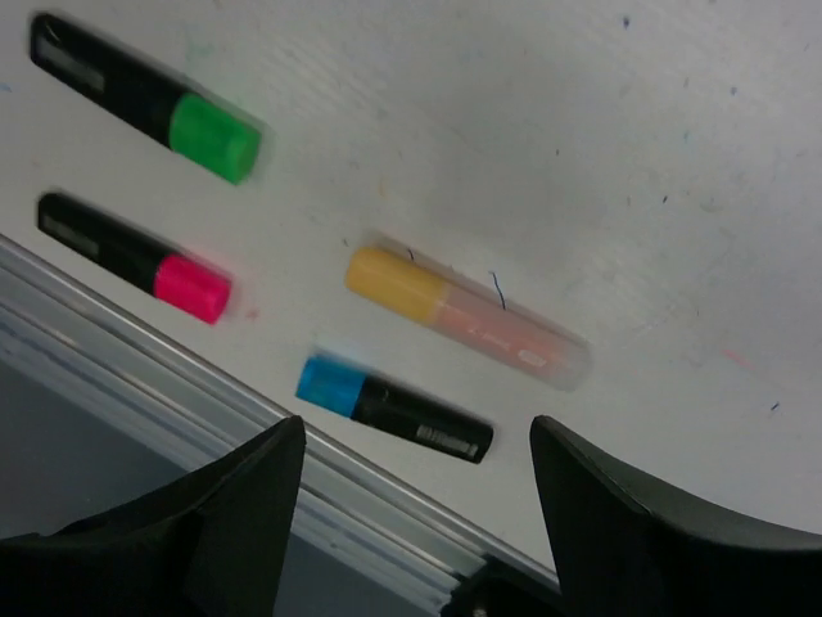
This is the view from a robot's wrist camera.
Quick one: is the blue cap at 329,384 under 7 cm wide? Yes.
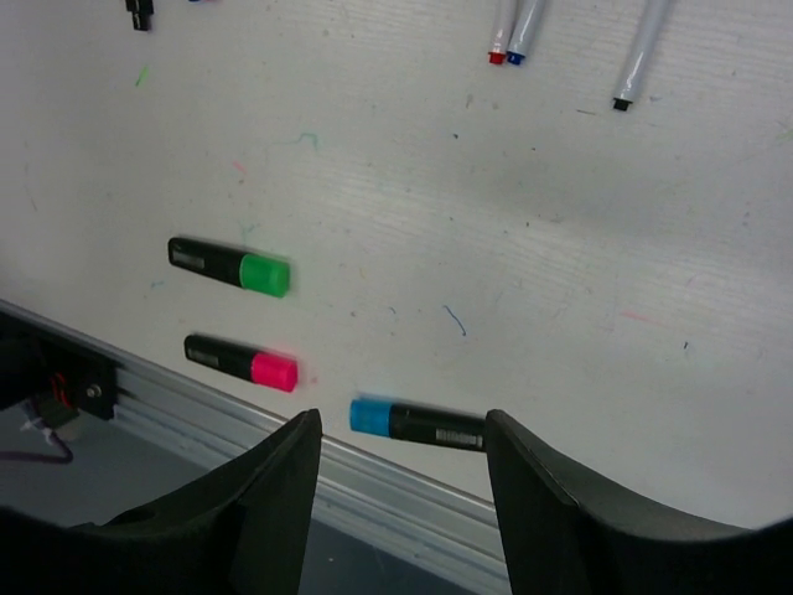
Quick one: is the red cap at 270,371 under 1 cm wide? No.
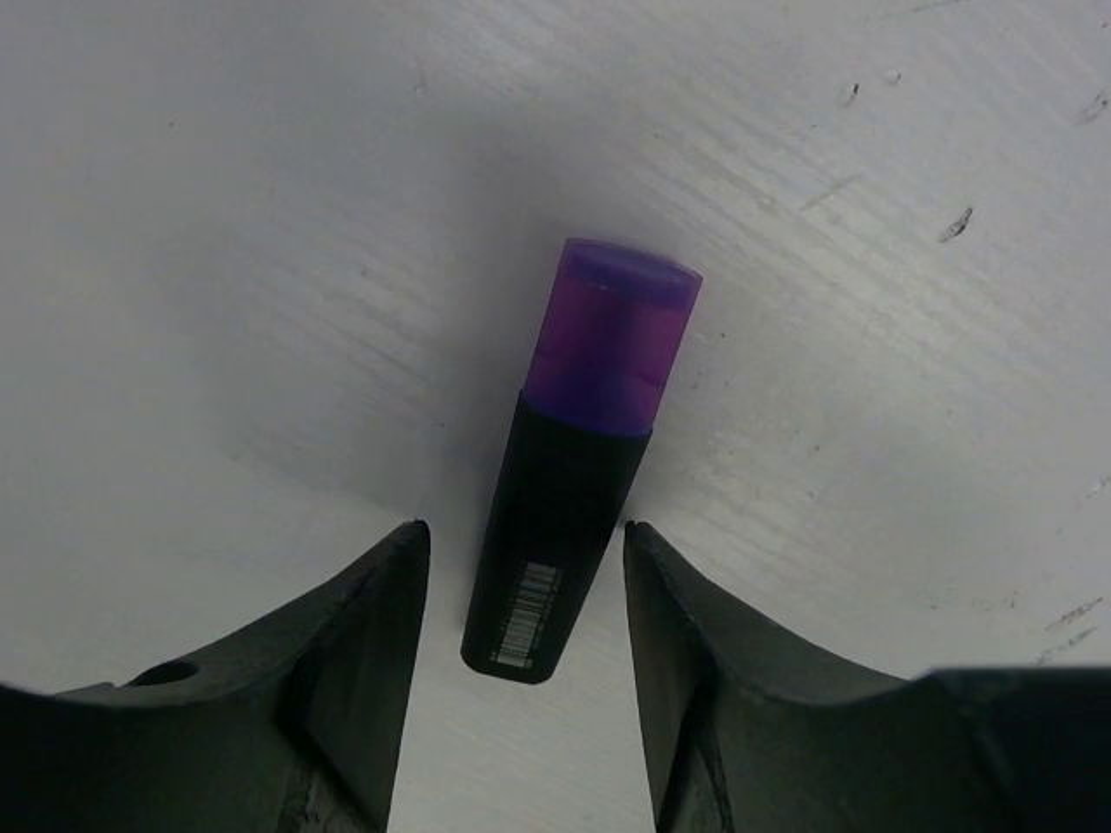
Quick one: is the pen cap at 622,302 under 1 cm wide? No.
